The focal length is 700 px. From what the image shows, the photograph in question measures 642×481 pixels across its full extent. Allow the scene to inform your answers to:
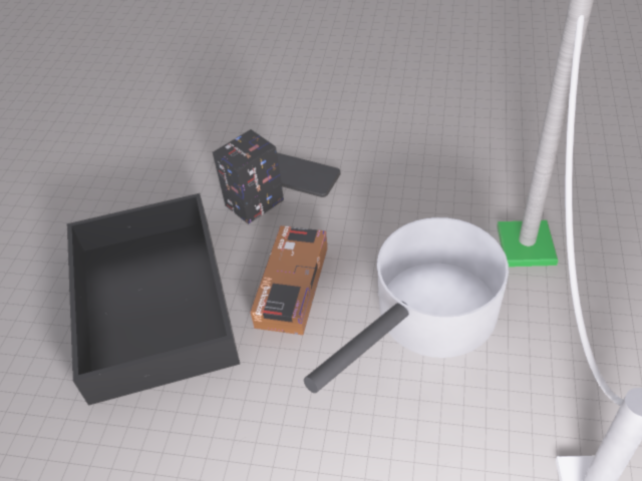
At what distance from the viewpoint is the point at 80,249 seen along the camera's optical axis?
3.531ft

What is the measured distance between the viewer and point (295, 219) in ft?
3.659

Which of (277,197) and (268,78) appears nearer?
(277,197)

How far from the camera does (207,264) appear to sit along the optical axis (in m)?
1.061

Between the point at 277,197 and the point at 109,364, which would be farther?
the point at 277,197

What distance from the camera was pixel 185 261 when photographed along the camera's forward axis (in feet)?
3.505

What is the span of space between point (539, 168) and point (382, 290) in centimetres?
26.3

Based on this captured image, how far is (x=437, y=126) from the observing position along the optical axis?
1.248 meters

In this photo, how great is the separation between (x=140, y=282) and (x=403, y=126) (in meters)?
0.537

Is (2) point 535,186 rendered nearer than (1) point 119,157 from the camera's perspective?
Yes

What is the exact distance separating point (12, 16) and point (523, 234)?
4.145 feet

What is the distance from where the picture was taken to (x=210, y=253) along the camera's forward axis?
99.8 cm

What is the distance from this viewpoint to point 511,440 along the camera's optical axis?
2.761 feet

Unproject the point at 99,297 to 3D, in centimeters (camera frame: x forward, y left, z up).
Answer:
(103.2, 32.4, -8.3)

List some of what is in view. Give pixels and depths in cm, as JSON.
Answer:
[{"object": "box", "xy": [290, 281], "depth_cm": 98.0}, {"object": "bin", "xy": [145, 300], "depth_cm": 102.3}, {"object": "pot", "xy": [430, 284], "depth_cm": 100.5}]

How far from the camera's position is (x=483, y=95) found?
130.0 cm

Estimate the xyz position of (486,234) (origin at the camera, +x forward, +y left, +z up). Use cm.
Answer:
(94.2, -22.4, 0.8)

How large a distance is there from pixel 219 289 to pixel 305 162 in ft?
1.089
